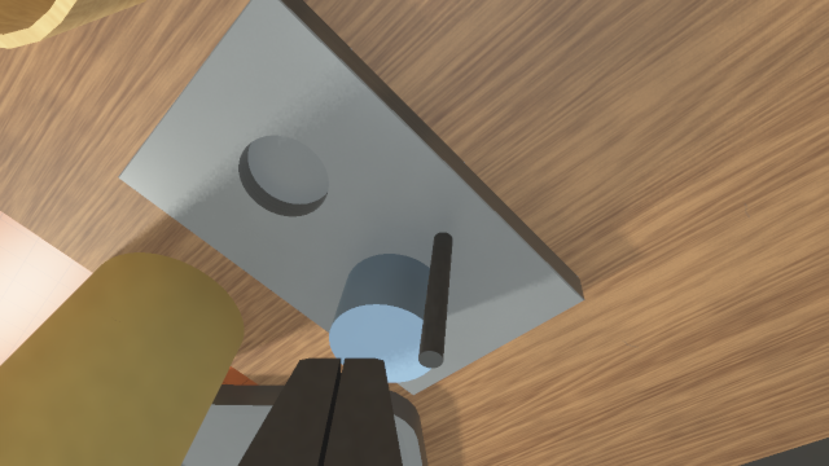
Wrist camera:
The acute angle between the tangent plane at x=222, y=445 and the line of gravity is 90°.
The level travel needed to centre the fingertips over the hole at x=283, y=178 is 2 inches.
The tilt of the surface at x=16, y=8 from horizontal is 90°.
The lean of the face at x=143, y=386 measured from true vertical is 1°.
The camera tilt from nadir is 35°.
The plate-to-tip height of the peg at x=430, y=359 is 2 inches.
